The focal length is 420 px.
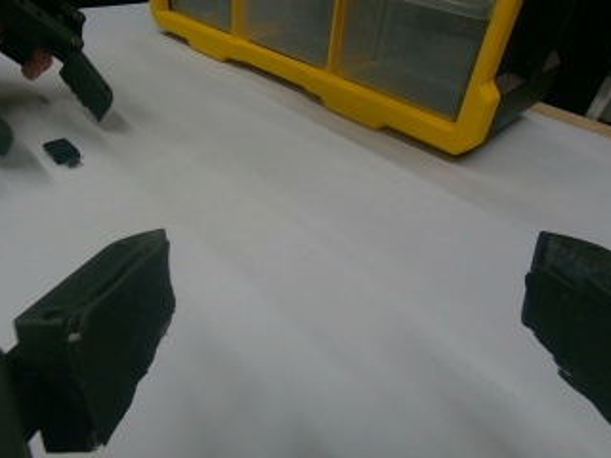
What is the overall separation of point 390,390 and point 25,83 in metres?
0.37

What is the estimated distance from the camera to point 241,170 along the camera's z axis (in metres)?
0.26

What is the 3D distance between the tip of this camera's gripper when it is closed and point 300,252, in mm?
97

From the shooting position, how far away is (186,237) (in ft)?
0.69

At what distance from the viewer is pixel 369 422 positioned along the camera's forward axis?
14.4 cm

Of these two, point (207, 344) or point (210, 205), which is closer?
point (207, 344)

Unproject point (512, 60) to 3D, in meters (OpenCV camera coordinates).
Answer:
(0.136, -0.111, 0.271)

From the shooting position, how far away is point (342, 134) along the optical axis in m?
0.31

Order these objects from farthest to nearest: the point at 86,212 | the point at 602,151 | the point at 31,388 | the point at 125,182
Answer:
the point at 602,151, the point at 125,182, the point at 86,212, the point at 31,388

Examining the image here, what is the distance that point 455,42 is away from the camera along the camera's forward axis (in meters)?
0.26

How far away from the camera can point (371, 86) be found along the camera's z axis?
1.058ft

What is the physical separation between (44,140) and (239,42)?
0.20 meters

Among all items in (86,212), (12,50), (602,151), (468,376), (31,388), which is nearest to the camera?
(31,388)

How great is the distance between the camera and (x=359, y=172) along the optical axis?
0.896 ft

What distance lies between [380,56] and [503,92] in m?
0.09

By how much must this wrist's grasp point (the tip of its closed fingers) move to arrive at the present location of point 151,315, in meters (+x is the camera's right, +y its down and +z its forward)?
(-0.038, 0.010, -0.032)

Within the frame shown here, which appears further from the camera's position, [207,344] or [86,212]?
[86,212]

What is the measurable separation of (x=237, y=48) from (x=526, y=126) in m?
0.27

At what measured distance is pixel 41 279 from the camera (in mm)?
180

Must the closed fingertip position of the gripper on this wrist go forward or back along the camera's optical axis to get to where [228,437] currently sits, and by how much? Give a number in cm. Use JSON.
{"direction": "forward", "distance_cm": 2.3}

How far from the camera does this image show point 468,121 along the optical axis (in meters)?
0.27

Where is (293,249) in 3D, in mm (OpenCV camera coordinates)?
(-6, 10, 210)

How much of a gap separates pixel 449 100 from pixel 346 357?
0.659 feet

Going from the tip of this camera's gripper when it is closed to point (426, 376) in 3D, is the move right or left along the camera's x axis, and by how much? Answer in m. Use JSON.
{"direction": "right", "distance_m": 0.038}

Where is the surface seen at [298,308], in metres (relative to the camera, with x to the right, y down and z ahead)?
(-0.003, 0.034, 0.181)

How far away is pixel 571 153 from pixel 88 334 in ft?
1.18

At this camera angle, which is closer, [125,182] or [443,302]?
[443,302]
